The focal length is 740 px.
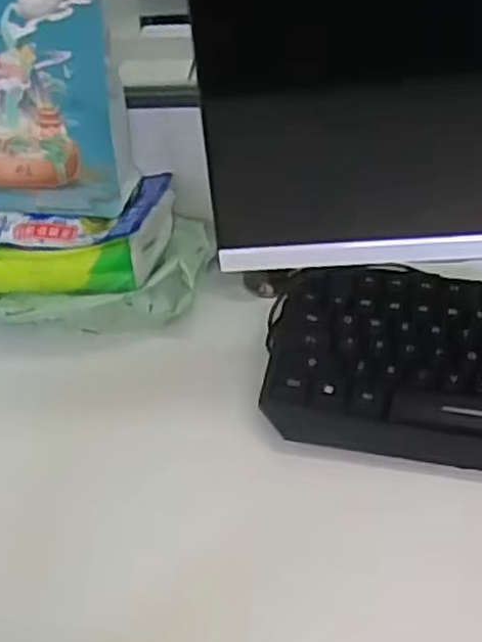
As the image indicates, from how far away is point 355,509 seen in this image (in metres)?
0.45

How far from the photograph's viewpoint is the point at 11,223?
0.54m

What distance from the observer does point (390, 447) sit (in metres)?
0.45

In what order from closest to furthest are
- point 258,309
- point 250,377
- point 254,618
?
point 254,618 → point 250,377 → point 258,309

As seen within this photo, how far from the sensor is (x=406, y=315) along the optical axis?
50.0cm

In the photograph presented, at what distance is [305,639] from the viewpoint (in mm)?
439

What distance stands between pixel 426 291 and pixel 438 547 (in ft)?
0.56

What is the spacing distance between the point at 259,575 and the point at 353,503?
73 millimetres

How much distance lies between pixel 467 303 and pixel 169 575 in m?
0.26

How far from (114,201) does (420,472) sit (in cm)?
28.2

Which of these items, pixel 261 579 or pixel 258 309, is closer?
pixel 261 579

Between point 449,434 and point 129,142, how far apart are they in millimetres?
320

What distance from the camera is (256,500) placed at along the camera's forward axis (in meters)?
0.45

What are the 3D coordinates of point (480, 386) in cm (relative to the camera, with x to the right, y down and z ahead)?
(14.5, 4.0, 45.6)

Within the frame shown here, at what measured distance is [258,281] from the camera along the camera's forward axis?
58.1 cm

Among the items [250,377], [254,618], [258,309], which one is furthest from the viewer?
[258,309]

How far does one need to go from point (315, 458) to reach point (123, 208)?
0.23 m

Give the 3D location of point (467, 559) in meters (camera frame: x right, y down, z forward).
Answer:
(0.135, 0.142, 0.439)

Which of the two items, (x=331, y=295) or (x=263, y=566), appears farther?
(x=331, y=295)

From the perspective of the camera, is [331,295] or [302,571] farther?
[331,295]

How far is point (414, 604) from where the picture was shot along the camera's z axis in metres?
0.44

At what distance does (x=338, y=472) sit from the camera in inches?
18.01

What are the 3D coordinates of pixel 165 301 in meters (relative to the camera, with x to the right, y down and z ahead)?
(-0.055, -0.014, 0.536)
